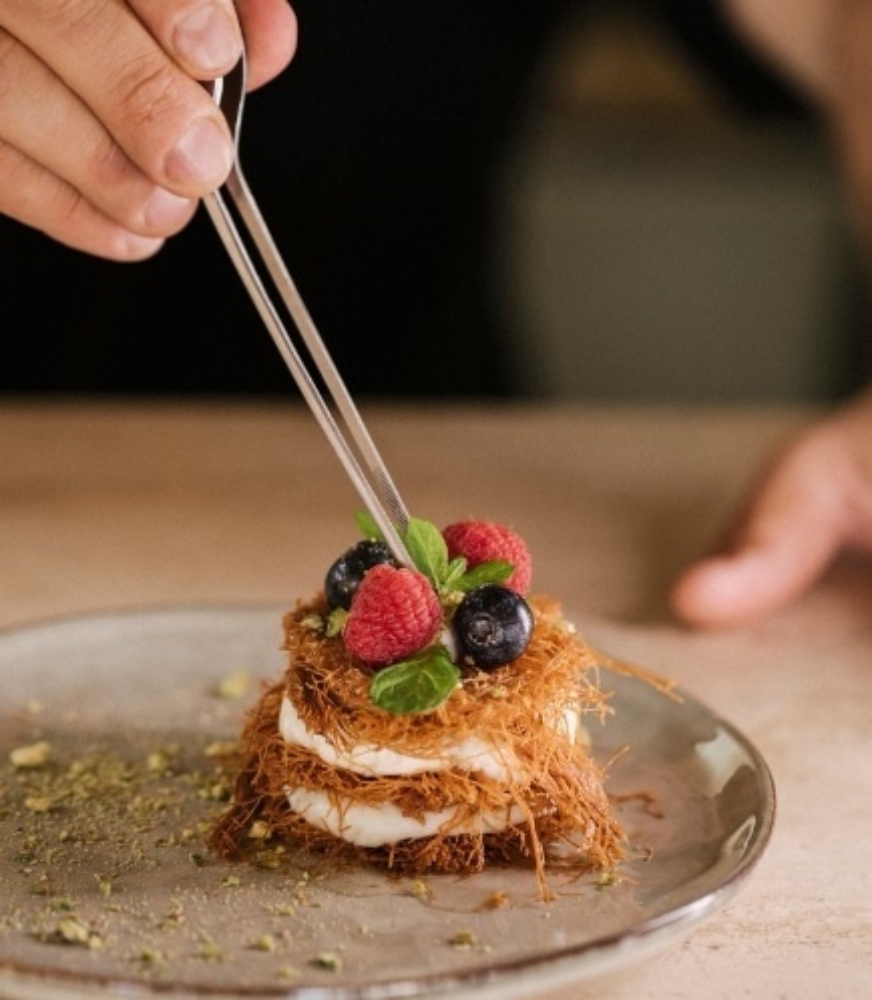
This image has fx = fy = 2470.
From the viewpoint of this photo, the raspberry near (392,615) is 49.0 cm away.
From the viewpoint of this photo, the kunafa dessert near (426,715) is 49.8 cm away.
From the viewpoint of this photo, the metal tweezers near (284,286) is 51.4 cm away.
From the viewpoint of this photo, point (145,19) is 51.7 cm away.
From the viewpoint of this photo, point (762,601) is 65.3 cm away.
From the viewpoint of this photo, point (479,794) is 50.1 cm away.
